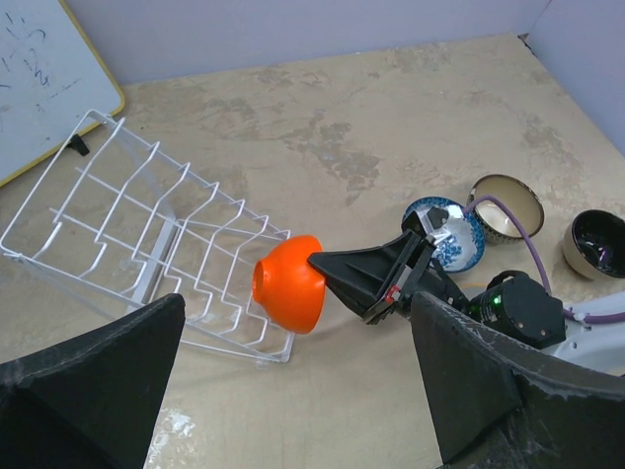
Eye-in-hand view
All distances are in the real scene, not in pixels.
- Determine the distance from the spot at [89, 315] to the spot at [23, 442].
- 46.5 cm
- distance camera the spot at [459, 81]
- 77.3 cm
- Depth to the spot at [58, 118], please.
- 55.1 cm
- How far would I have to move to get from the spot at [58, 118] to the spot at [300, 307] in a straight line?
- 45.7 cm
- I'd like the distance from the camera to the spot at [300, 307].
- 38.5 cm
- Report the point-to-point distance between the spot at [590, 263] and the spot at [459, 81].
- 43.6 cm
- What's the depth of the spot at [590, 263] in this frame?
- 53.4 cm
